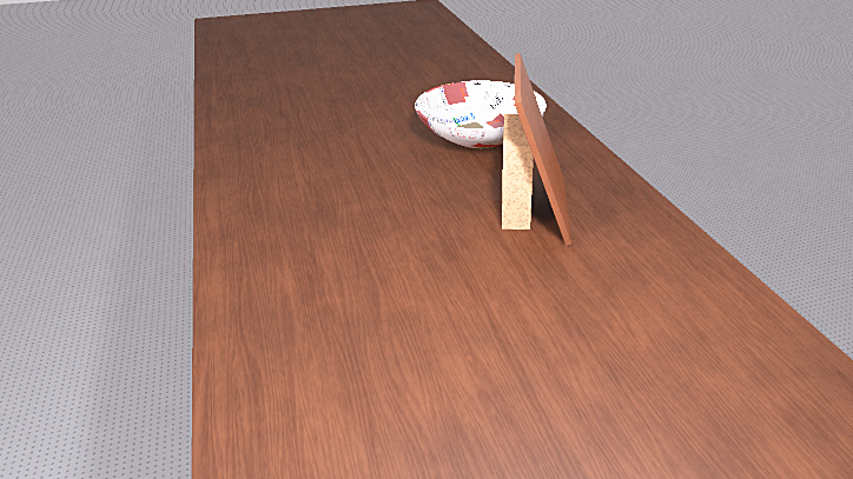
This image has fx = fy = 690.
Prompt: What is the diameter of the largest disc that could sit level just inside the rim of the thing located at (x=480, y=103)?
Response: 16.6 centimetres

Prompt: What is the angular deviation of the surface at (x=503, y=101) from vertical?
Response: 45 degrees

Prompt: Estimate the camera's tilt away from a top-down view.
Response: 57 degrees

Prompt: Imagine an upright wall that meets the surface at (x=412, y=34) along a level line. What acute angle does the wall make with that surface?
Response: 90 degrees

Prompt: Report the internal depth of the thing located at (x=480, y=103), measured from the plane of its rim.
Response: 4.2 centimetres

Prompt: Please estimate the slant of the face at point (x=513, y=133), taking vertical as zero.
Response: 90 degrees

